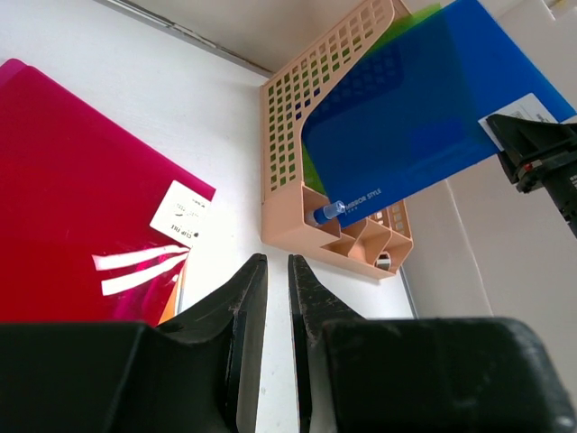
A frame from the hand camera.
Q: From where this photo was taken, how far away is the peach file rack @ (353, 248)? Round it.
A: 67 centimeters
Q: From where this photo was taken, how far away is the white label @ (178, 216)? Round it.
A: 41 centimeters
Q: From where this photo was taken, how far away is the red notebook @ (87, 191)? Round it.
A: 35 centimeters
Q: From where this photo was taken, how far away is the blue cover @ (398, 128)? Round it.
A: 49 centimeters
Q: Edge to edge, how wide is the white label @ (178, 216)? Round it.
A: 5 centimeters
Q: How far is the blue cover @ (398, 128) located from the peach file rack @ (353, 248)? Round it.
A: 26 centimeters
